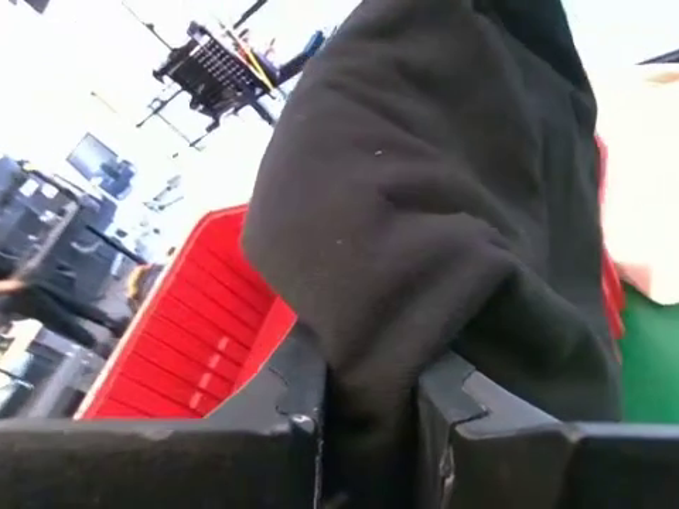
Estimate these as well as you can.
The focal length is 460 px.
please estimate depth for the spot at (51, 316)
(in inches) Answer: Depth: 111.9 in.
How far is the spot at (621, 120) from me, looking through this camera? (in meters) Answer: The spot at (621, 120) sits about 0.515 m away.
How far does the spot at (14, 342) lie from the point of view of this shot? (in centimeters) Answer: The camera is 248.9 cm from the spot at (14, 342).
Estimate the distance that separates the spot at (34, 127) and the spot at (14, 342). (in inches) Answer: Just about 69.7 in.
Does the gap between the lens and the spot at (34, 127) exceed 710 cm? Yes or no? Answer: No.
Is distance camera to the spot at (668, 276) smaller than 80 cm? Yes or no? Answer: Yes.
